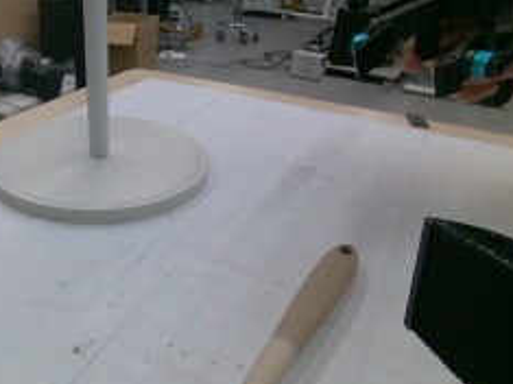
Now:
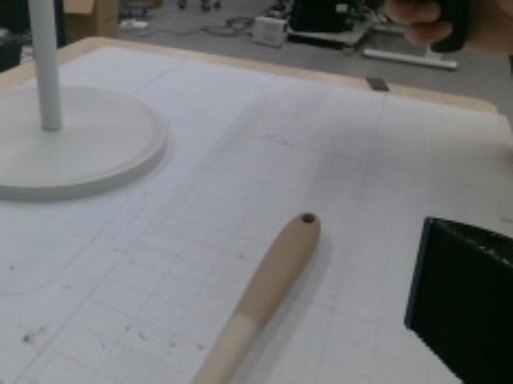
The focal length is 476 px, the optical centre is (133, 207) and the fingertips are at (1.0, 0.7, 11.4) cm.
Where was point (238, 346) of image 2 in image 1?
[276, 367]
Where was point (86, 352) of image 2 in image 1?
[131, 365]
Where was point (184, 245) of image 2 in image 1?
[224, 270]
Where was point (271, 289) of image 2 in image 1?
[309, 315]
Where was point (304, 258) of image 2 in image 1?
[341, 288]
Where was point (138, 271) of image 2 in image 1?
[181, 293]
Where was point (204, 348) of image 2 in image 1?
[243, 368]
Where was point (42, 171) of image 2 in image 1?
[90, 195]
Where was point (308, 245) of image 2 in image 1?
[346, 275]
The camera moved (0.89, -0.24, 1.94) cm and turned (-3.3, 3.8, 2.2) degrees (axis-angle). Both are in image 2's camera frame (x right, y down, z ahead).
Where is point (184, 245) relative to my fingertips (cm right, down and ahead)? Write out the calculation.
In image 1: (224, 270)
Lens distortion: small
With the camera's turn undone = (224, 270) rotated by (3.3, -3.8, -2.2) degrees = (193, 239)
Disparity in x = 193 − 184 = 9 px, too small to triangulate
Depth by eye ≈ 31.0 cm
Right of the camera = (x − centre x) × depth / focal length = (184 − 133) × 31.0 / 476 = 3.3 cm
Down from the camera = (y − centre y) × depth / focal length = (245 − 207) × 31.0 / 476 = 2.5 cm
Offset = (right, down, depth) − fingertips = (3.3, 2.5, 31.0) − (1.0, 0.7, 11.4) = (2.3, 1.8, 19.6) cm
Would closing now pinch that exact spot? no
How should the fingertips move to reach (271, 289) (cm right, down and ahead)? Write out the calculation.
In image 1: (309, 315)
Lens distortion: small, but there's too little parallax to triangulate reliably
Depth by eye ≈ 26.4 cm
Right of the camera = (x − centre x) × depth / focal length = (271 − 133) × 26.4 / 476 = 7.7 cm
Down from the camera = (y − centre y) × depth / focal length = (289 − 207) × 26.4 / 476 = 4.5 cm
Offset = (right, down, depth) − fingertips = (7.7, 4.5, 26.4) − (1.0, 0.7, 11.4) = (6.7, 3.8, 15.0) cm
Would closing now pinch that exact spot? no
